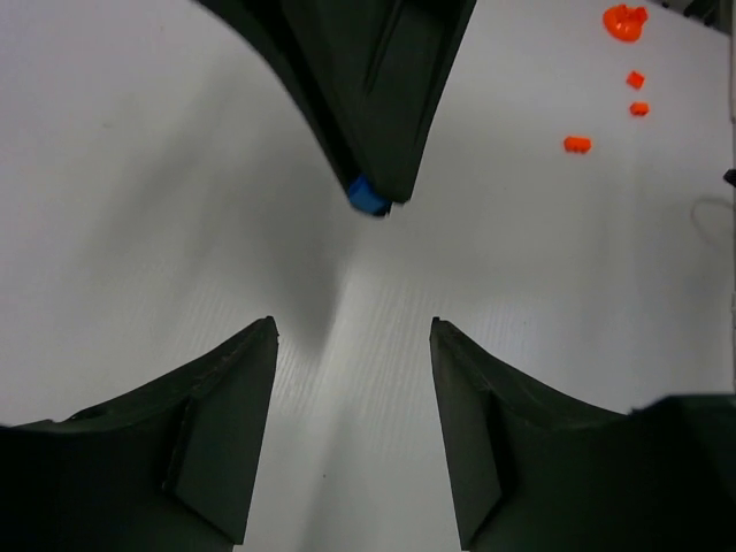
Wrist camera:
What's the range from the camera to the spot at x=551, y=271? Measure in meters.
About 0.38 meters.
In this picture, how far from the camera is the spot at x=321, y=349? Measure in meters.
About 0.32 meters.
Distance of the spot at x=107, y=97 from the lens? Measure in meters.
About 0.34 meters.
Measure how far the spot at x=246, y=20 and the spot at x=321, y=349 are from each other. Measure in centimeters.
About 21 centimeters.
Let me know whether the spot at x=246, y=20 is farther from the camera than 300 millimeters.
No.
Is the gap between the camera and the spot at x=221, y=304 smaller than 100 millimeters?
No.
